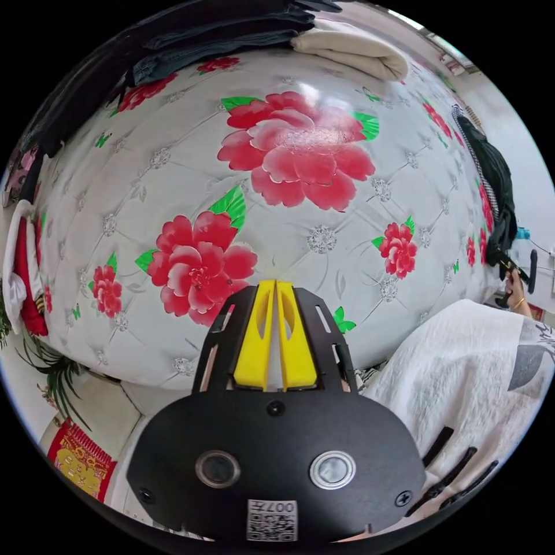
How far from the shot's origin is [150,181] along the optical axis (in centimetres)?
16.1

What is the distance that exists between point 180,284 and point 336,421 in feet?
0.709

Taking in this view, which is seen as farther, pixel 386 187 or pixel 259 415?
pixel 386 187

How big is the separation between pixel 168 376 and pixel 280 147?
0.382 meters

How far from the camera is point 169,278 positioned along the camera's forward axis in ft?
0.616

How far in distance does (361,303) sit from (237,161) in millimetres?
257

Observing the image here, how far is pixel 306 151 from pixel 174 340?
32.1 centimetres

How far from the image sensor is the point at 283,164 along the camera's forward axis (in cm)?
17.8

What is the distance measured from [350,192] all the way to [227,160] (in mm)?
170

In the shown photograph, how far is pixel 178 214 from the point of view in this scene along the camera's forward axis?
0.176 metres

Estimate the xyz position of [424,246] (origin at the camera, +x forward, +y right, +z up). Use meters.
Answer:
(0.223, 0.264, 0.066)

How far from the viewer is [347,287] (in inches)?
8.34

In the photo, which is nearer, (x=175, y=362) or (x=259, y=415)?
(x=259, y=415)

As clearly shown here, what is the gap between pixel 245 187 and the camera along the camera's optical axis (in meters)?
0.179

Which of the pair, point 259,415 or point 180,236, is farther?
point 180,236

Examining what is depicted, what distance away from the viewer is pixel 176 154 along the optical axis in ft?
0.522

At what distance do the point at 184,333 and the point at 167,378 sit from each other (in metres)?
0.102

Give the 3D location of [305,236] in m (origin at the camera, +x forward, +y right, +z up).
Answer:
(0.196, 0.032, 0.057)

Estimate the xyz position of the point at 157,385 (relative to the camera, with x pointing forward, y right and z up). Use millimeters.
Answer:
(204, -218, -183)

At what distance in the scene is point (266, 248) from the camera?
19.4 cm

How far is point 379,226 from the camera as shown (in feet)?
0.672
